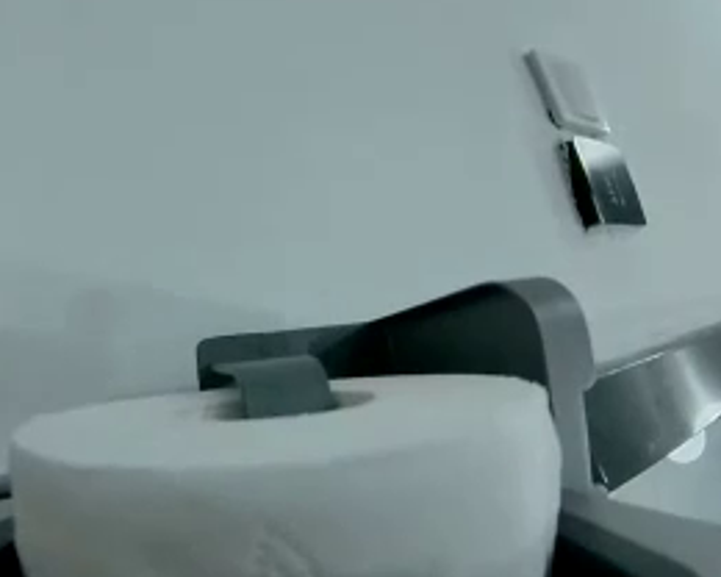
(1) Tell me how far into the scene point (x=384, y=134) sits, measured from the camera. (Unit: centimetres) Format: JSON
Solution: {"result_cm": 27.7}
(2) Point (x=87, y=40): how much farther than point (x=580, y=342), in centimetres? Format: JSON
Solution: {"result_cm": 8.8}
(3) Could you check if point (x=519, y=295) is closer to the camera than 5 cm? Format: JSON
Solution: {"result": false}
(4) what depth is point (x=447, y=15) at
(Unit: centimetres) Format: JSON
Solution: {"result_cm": 34.4}
